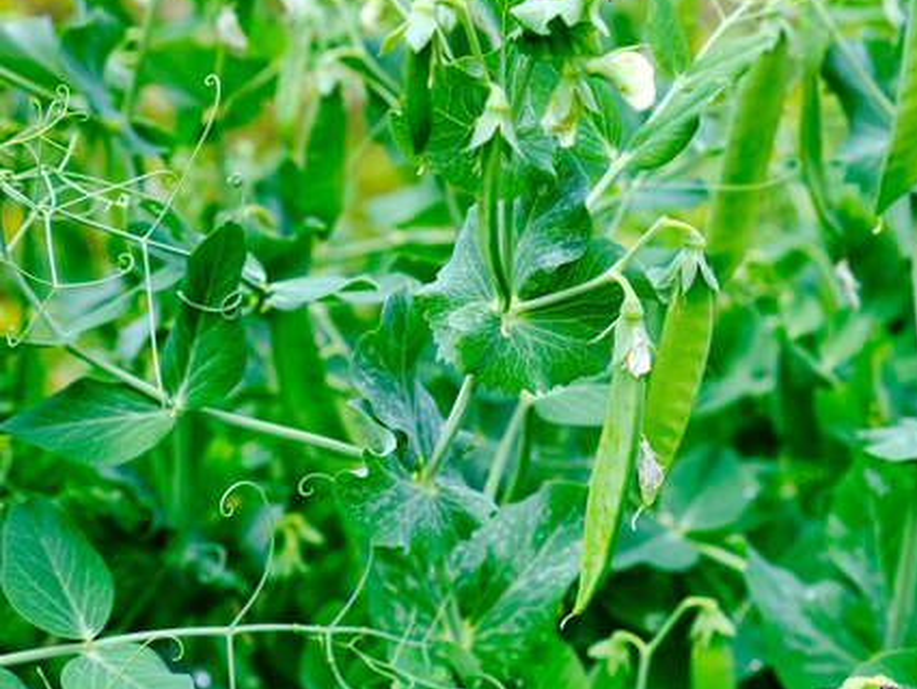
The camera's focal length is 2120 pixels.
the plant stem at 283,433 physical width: 0.1 in
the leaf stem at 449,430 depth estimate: 19.8 in
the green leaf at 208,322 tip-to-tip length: 1.8 in
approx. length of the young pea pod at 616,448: 2.8 in
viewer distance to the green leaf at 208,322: 21.1 in
